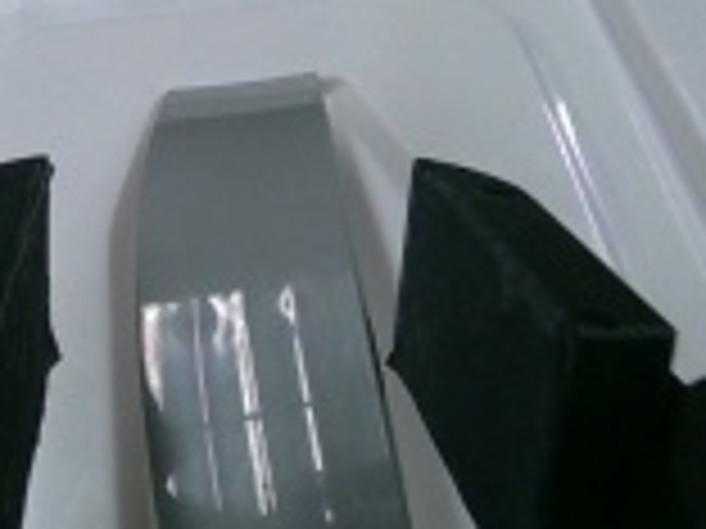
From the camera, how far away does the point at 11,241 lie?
8.1cm

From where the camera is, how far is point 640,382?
7.6 centimetres

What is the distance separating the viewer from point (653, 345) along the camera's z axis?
0.246 feet

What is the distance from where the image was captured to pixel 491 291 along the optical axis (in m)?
0.086

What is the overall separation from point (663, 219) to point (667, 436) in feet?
0.340

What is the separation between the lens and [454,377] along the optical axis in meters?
0.094

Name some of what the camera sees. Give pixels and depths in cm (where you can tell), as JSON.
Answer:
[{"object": "grey handle", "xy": [260, 368]}, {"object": "white lid", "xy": [622, 74], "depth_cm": 18.6}]

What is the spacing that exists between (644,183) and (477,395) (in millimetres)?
98

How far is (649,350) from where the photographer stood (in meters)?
0.075

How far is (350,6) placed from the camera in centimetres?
19.6

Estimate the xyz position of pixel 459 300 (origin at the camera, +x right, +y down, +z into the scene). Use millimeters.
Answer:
(9, 3, 92)

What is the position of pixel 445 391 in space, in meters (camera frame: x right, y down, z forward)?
(0.008, 0.011, 0.096)

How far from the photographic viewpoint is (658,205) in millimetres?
174
